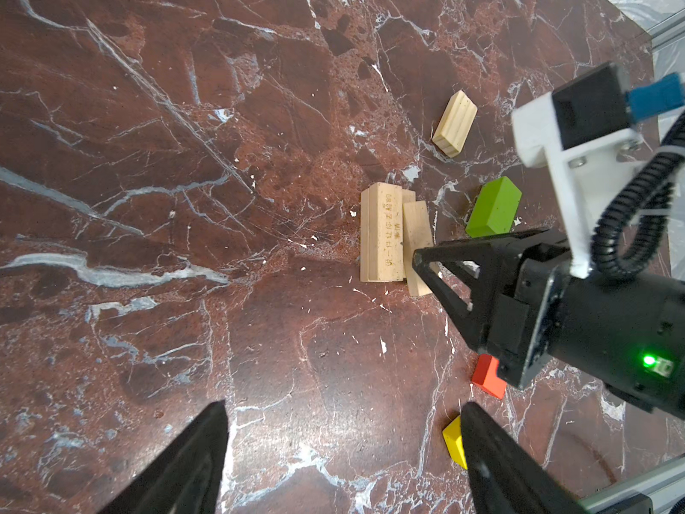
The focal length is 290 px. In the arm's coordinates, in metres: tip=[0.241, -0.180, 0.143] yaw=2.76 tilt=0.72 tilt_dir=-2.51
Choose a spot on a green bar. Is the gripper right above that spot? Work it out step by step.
Green bar: at (493, 213)
Going straight down, the gripper lands at: (266, 351)
Error right in the image ≈ 0.214 m
Error up in the image ≈ 0.115 m
Image right, in the arm's axes = (cos(yaw), sin(yaw)) = (cos(2.76), sin(2.76)) = (-0.928, 0.372)
Image up, in the arm's axes = (-sin(yaw), cos(yaw)) = (-0.372, -0.928)
Move = error right * image right + error up * image up = 0.214 * (-0.928, 0.372) + 0.115 * (-0.372, -0.928) = (-0.241, -0.027) m
Goal = tip + move = (0.241, -0.180) + (-0.241, -0.027) = (0.000, -0.207) m
Distance to move = sqrt((-0.241)^2 + (-0.027)^2) = 0.243 m
Lined up (within 0.02 m)? 0.243 >= 0.02, so no
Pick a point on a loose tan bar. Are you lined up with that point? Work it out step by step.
Loose tan bar: at (454, 124)
Going straight down, the gripper lands at: (266, 351)
Error right in the image ≈ 0.178 m
Error up in the image ≈ 0.201 m
Image right, in the arm's axes = (cos(yaw), sin(yaw)) = (cos(2.76), sin(2.76)) = (-0.928, 0.372)
Image up, in the arm's axes = (-sin(yaw), cos(yaw)) = (-0.372, -0.928)
Move = error right * image right + error up * image up = 0.178 * (-0.928, 0.372) + 0.201 * (-0.372, -0.928) = (-0.240, -0.120) m
Goal = tip + move = (0.241, -0.180) + (-0.240, -0.120) = (0.001, -0.300) m
Distance to move = sqrt((-0.240)^2 + (-0.120)^2) = 0.268 m
Lined up (within 0.02 m)? 0.268 >= 0.02, so no
